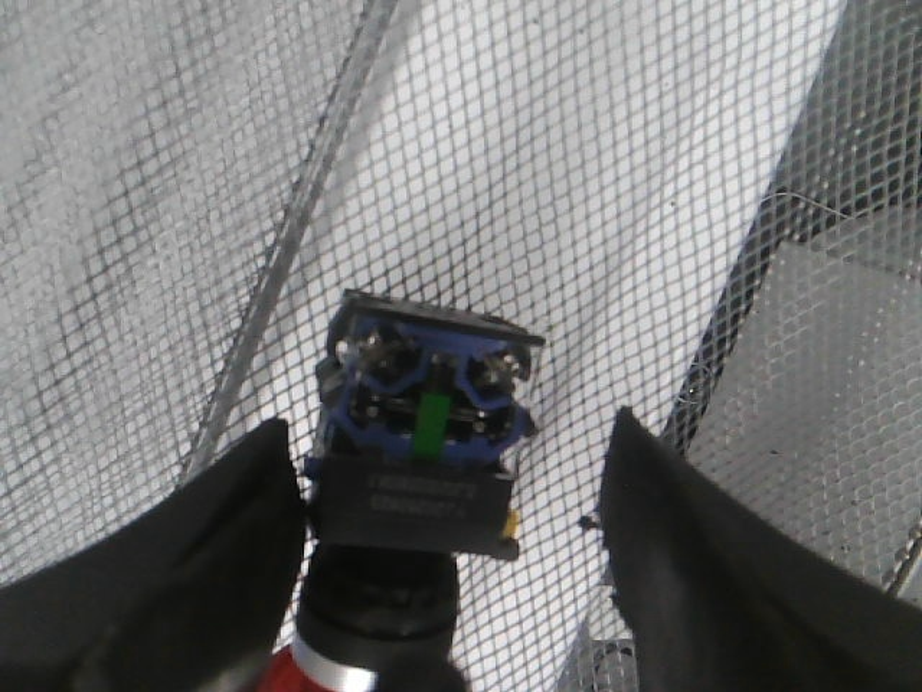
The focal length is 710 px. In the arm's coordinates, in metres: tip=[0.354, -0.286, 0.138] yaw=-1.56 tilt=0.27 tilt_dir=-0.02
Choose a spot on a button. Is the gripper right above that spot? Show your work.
Button: at (428, 418)
Spot straight below the gripper: (458, 513)
Error right in the picture ≈ -0.005 m
Error up in the picture ≈ 0.015 m
Picture right, in the arm's axes = (cos(yaw), sin(yaw)) = (cos(-1.56), sin(-1.56)) = (0.011, -1.000)
Picture up, in the arm's axes = (-sin(yaw), cos(yaw)) = (1.000, 0.011)
Move = error right · picture right + error up · picture up = -0.005 · (0.011, -1.000) + 0.015 · (1.000, 0.011) = (0.015, 0.005) m
Target = tip + move = (0.354, -0.286) + (0.015, 0.005) = (0.369, -0.281) m
Distance to move = √(0.015² + 0.005²) = 0.016 m
Lined up (within 0.02 m)? 0.016 < 0.02, so yes
